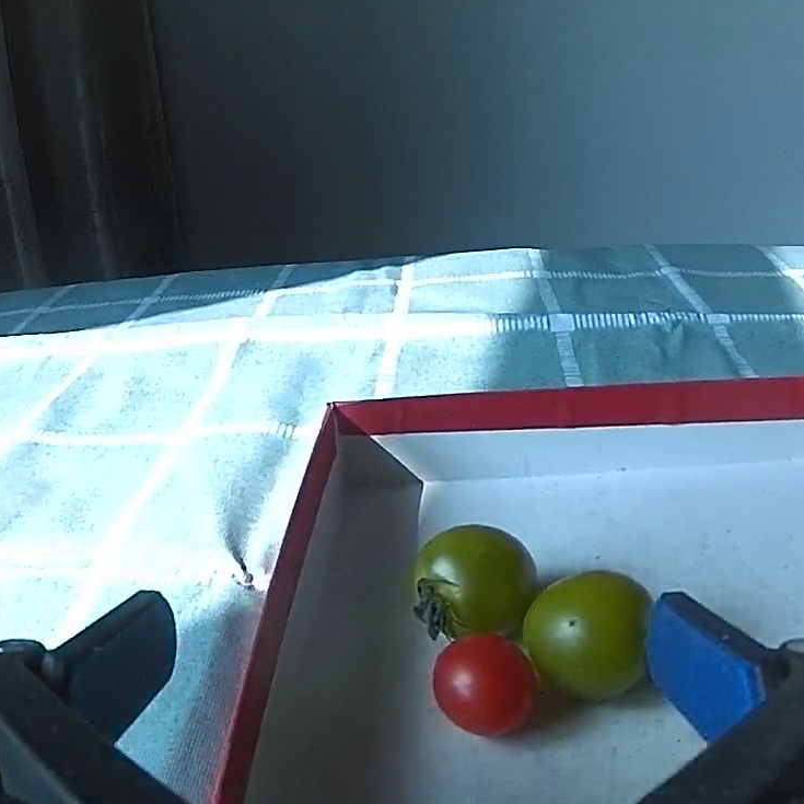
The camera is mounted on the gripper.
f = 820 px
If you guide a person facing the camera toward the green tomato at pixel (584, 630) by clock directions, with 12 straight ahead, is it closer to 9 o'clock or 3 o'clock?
9 o'clock
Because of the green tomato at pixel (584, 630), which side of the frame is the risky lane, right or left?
right
